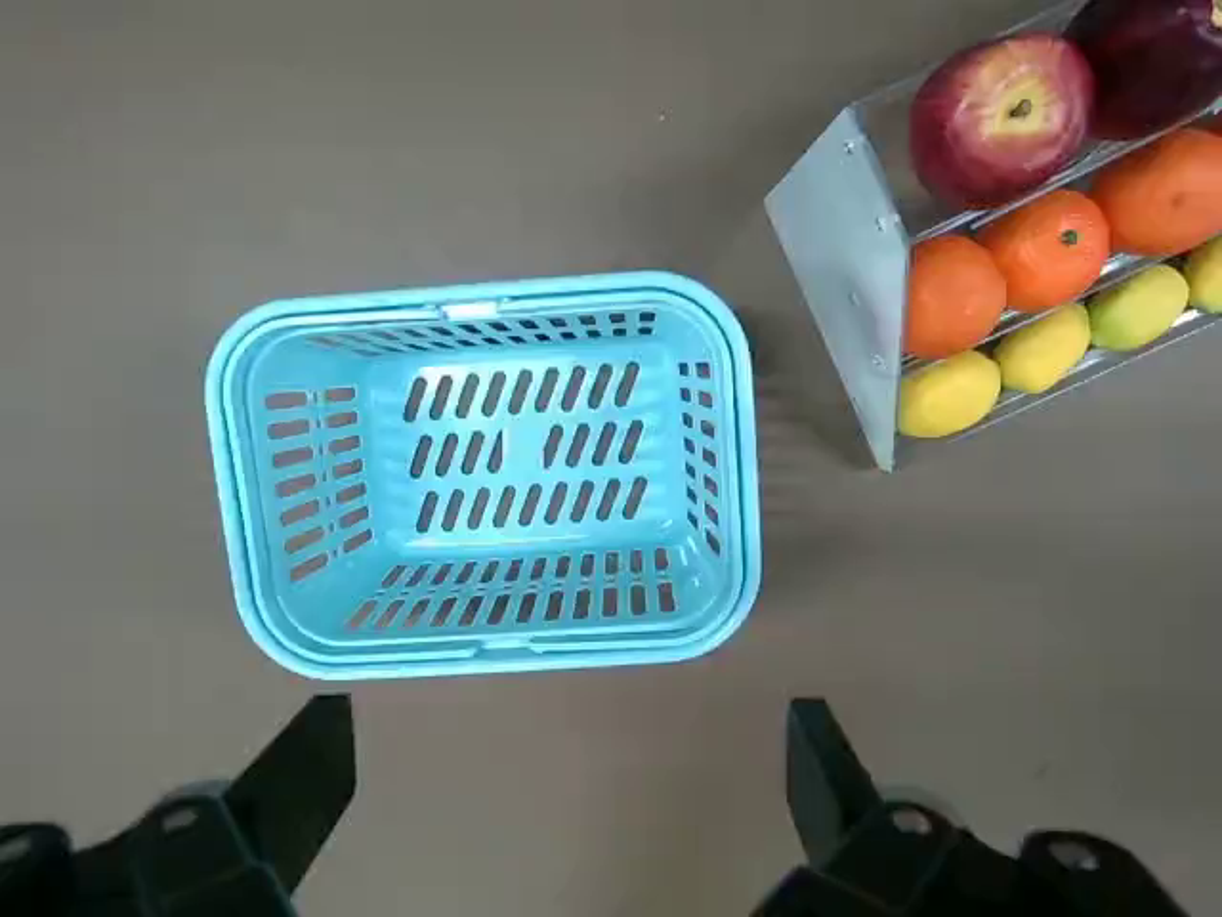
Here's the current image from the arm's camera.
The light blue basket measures 31.8 centimeters across.
